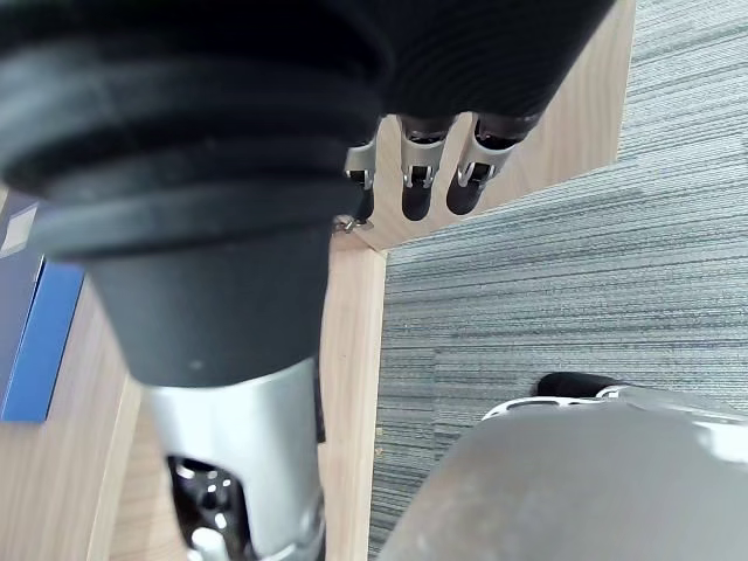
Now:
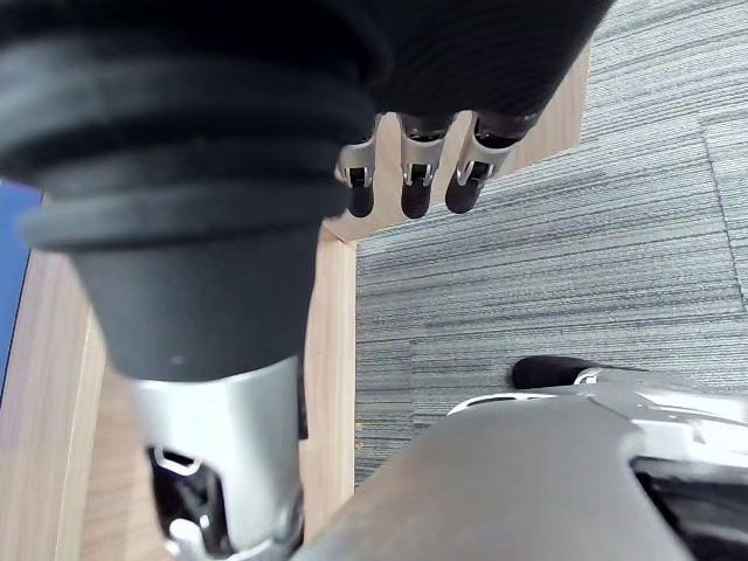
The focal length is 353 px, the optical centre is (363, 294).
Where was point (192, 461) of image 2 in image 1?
moved
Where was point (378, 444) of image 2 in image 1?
[397, 451]
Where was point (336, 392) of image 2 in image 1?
[358, 395]
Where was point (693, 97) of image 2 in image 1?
[737, 118]
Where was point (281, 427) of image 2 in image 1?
moved
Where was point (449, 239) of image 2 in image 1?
[479, 251]
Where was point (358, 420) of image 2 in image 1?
[379, 425]
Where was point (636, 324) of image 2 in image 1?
[670, 345]
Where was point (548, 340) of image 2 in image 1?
[577, 357]
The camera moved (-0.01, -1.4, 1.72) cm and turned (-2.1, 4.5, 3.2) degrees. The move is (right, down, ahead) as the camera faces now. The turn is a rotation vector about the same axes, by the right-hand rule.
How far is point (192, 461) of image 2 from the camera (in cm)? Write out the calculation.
Same point in image 1: it moved, so can't triangulate
Depth ≈ 6.7 cm
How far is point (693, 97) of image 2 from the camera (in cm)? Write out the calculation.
Same point in image 1: (737, 118)
Lens distortion: too large to triangulate
Depth ≈ 56.8 cm
